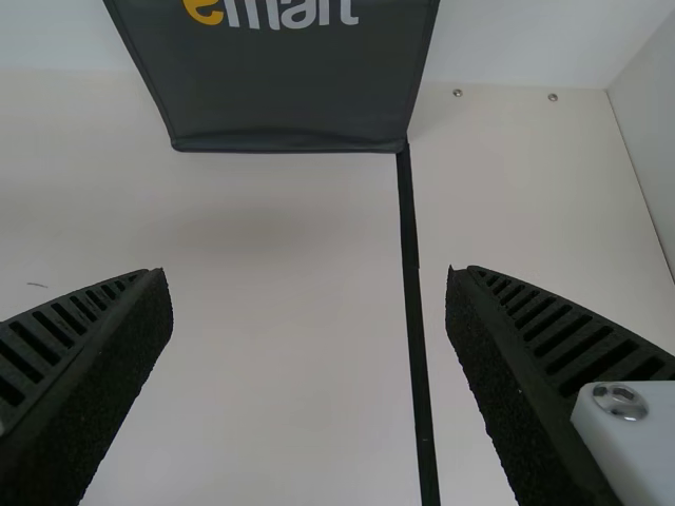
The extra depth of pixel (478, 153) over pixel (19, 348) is 0.469 m.
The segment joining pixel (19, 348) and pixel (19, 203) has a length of 0.519 m.
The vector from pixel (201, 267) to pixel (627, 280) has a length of 0.488 m.
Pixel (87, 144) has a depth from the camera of 0.522 m.
